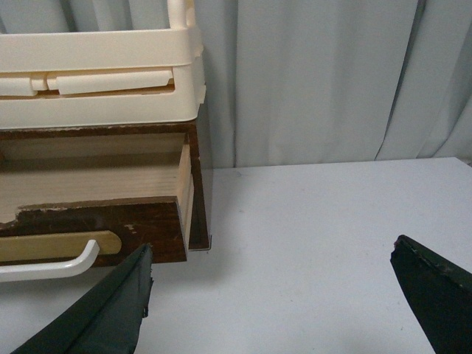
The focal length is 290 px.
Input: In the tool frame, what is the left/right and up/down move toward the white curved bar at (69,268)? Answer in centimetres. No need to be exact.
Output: left: 15 cm, down: 12 cm
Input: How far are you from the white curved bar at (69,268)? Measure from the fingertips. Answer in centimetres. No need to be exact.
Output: 22 cm
